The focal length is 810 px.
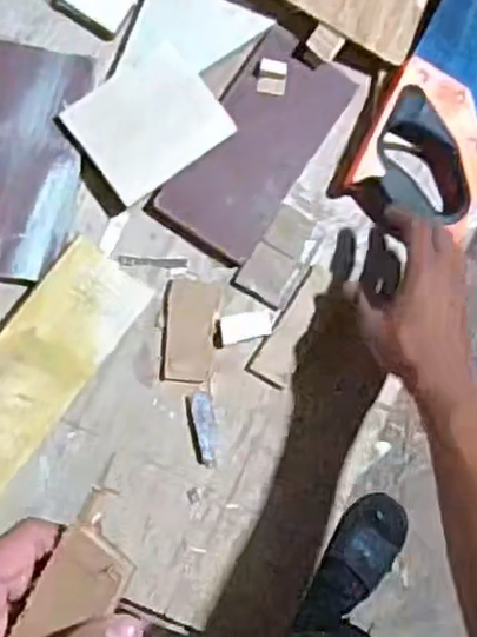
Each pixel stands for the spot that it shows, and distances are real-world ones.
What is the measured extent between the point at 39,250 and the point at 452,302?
338 mm

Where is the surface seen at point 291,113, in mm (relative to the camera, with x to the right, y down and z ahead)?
(47, -179, 719)

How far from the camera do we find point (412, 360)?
56.7cm

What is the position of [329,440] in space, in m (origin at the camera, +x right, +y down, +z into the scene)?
(0.081, 0.109, 0.712)

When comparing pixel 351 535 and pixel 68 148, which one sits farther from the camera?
pixel 351 535

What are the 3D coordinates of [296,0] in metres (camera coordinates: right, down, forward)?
(0.049, -0.267, 0.697)

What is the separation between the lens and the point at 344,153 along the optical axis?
740 mm

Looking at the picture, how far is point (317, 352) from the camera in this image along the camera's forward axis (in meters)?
0.71

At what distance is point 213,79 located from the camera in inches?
27.63

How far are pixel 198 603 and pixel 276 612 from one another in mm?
69

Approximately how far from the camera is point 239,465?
27.68 inches

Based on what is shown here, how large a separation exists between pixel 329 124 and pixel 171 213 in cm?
16.2

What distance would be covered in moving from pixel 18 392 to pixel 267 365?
0.21m

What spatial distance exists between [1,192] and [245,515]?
1.124 ft

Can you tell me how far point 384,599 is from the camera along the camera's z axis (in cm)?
132.1

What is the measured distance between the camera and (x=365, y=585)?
1298 millimetres

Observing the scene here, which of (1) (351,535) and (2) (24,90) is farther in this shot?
(1) (351,535)

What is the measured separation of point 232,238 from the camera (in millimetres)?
705

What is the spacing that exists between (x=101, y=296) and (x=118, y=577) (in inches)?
13.27

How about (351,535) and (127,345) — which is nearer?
(127,345)

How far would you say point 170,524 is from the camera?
0.69m
